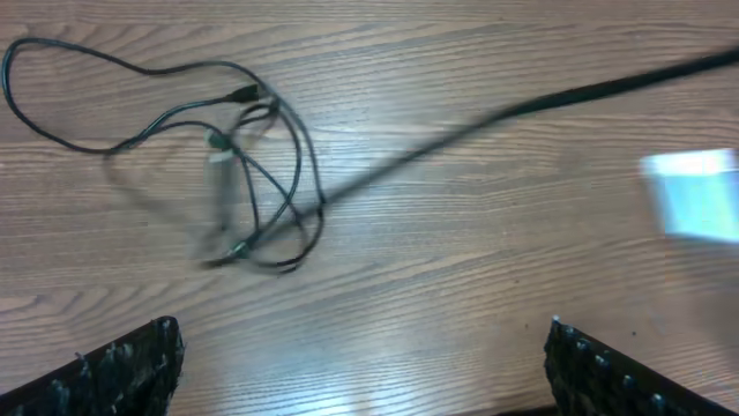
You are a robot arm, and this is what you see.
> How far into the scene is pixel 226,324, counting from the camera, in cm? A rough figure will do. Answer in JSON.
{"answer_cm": 42}
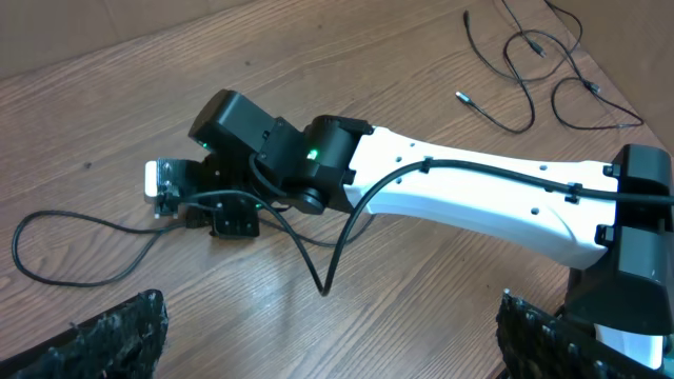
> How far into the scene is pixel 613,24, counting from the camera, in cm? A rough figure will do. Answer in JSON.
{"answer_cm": 74}
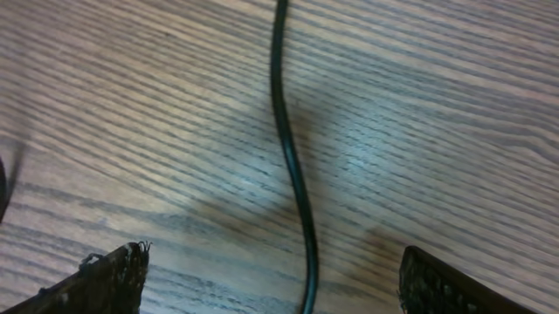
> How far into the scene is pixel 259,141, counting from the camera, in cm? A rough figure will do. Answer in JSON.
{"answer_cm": 12}
